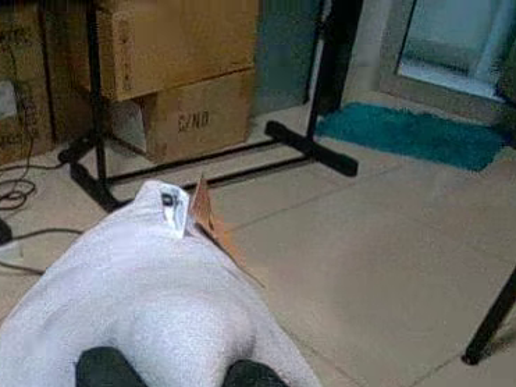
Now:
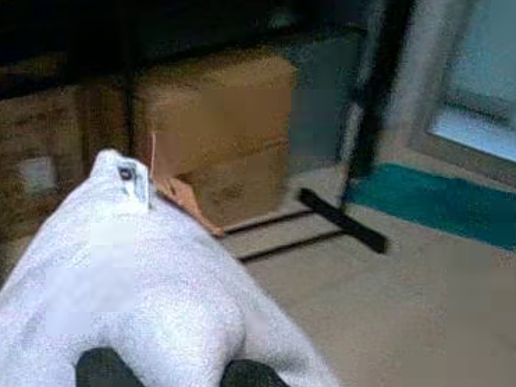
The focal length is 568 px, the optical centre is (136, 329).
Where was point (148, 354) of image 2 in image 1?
moved
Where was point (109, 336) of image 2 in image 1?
moved
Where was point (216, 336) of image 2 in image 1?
moved
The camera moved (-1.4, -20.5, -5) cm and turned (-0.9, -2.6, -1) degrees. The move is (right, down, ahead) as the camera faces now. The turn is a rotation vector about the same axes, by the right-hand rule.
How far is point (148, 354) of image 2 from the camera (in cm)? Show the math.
Same point in image 1: it moved, so can't triangulate
Depth by eye ≈ 7.9 cm
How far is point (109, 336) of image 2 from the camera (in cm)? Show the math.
Same point in image 1: it moved, so can't triangulate
Depth by eye ≈ 9.0 cm
